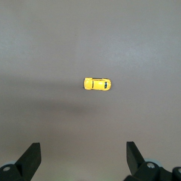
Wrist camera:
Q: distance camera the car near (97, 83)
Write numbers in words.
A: Fifty-seven centimetres.
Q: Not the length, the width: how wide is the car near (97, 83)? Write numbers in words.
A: Four centimetres.
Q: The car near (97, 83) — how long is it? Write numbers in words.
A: Eleven centimetres.
